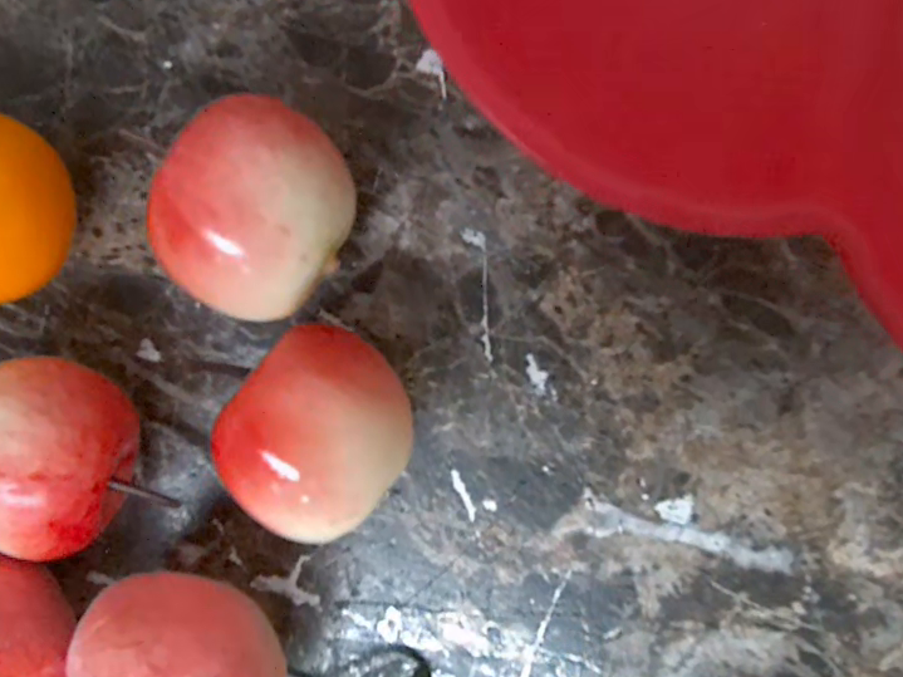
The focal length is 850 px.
The breadth of the pink peach-like fruit located at column 253, row 194 is about 0.030 m.
Along the camera's viewing axis, the pink peach-like fruit located at column 253, row 194 is 0.133 m out.
